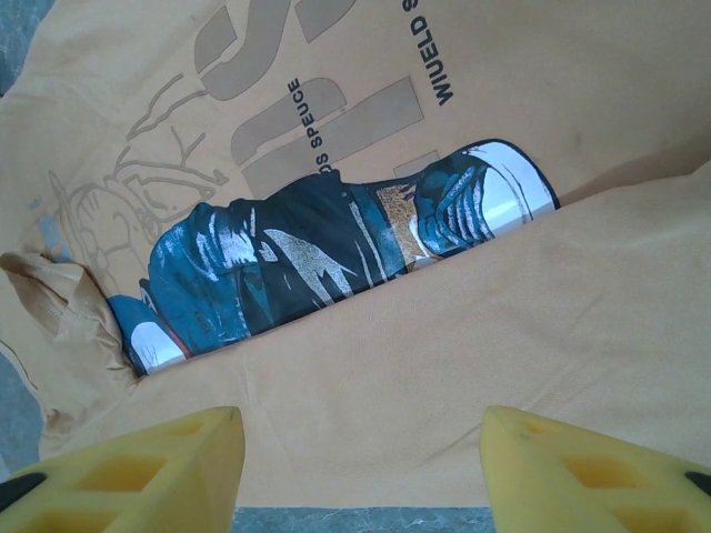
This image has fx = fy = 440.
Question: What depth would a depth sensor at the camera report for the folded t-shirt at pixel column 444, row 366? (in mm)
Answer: around 191 millimeters

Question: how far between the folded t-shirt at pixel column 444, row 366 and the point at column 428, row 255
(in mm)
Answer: around 51 millimeters

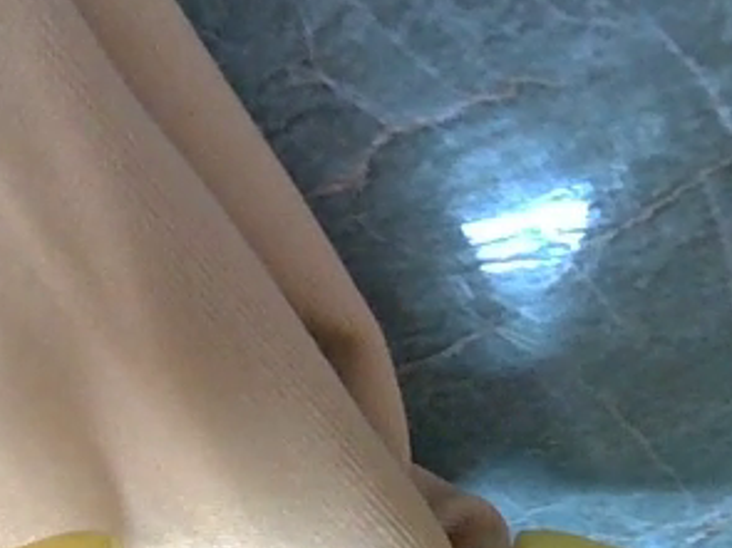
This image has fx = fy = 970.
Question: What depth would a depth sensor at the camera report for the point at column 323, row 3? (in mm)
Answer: around 74 millimeters

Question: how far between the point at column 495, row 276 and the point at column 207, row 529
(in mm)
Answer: around 39 millimeters

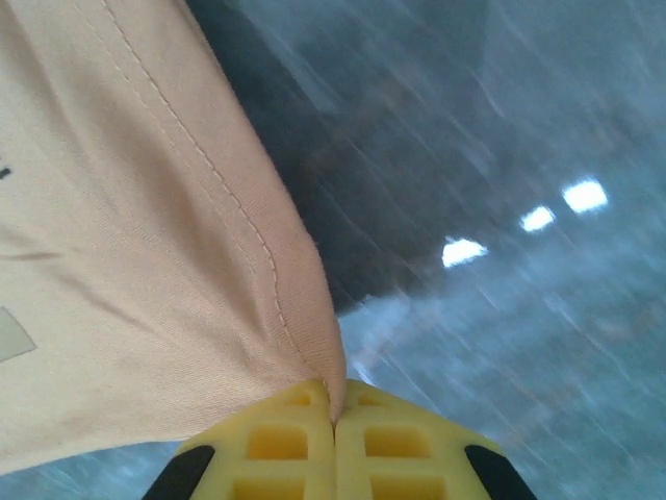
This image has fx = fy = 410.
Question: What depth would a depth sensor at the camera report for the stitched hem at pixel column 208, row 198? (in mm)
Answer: around 103 millimeters

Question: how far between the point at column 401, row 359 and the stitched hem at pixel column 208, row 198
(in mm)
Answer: around 71 millimeters

